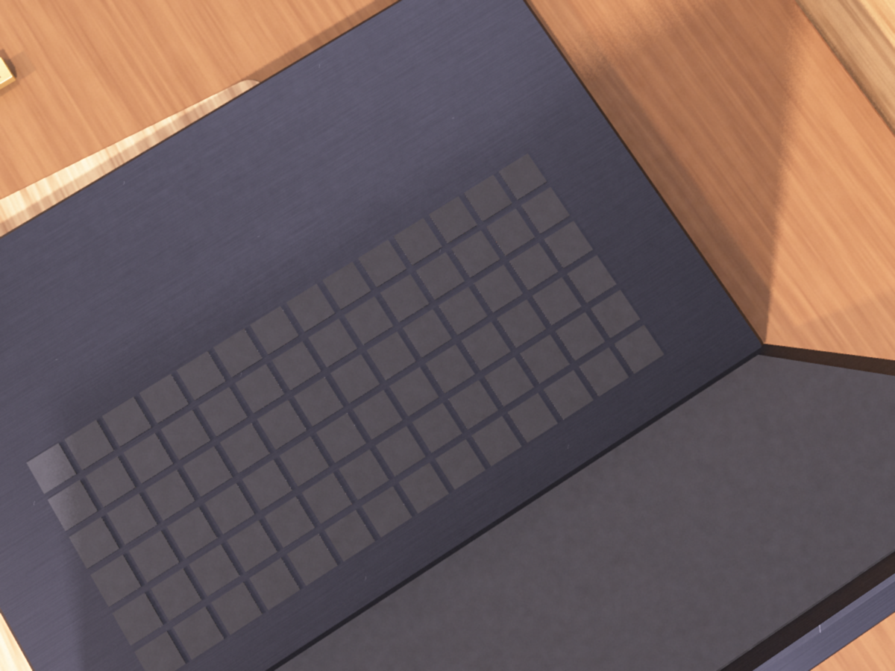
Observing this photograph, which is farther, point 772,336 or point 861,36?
point 861,36

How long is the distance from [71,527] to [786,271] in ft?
1.12

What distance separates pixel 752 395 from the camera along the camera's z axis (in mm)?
396

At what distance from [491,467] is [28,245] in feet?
0.76

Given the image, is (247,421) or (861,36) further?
(861,36)

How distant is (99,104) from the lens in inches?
18.86

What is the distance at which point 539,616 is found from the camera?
0.32 m

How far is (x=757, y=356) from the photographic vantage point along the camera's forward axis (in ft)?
1.44

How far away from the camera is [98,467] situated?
440 mm

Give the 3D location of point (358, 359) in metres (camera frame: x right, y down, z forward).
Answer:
(-0.040, 0.011, 0.447)

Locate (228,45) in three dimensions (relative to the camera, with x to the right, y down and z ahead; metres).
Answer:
(-0.106, -0.140, 0.484)

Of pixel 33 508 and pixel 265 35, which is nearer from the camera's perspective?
pixel 33 508

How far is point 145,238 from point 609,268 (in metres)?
0.21

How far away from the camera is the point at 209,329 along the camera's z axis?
450 millimetres

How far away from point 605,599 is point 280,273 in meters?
0.22

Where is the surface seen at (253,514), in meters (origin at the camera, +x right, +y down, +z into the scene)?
(-0.085, 0.078, 0.436)

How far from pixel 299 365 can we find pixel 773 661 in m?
0.27

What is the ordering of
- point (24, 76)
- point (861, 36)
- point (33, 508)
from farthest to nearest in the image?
point (861, 36) > point (24, 76) > point (33, 508)

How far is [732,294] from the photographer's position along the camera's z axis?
1.527ft

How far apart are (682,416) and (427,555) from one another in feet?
0.41

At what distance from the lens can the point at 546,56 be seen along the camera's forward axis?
470 mm

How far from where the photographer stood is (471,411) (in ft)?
1.45

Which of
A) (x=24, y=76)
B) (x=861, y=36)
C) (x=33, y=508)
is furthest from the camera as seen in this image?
(x=861, y=36)
